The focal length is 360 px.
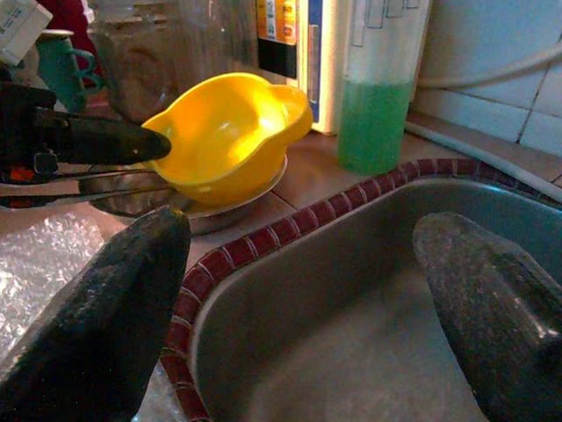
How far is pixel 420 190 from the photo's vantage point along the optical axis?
344mm

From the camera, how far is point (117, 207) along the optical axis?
0.260 metres

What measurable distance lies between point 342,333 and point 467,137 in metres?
0.257

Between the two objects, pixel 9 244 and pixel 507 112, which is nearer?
pixel 9 244

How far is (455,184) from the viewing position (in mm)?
342

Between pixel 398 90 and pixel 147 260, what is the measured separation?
0.895 feet

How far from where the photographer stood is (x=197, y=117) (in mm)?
300

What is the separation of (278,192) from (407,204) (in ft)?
0.434

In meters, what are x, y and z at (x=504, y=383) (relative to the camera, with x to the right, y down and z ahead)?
(0.041, 0.032, 0.063)

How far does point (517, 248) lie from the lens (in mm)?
72

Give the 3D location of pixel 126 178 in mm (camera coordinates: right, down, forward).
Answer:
(-122, -22, 280)

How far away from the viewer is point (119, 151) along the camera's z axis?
24.1cm

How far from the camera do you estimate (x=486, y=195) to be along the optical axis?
331 millimetres

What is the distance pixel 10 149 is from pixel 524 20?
1.463ft

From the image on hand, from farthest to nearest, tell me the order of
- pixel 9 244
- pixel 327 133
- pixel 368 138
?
pixel 327 133 > pixel 368 138 > pixel 9 244

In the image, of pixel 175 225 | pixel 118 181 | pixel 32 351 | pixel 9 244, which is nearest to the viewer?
pixel 32 351

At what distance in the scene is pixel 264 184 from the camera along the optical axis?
25.9cm

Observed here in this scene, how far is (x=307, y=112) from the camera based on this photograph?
247mm

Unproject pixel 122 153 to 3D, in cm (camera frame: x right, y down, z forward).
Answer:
(-10.9, -3.7, 24.3)

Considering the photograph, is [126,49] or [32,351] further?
[126,49]

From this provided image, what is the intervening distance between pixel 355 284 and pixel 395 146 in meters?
0.140

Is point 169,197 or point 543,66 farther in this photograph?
point 543,66

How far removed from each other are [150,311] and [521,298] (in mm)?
69
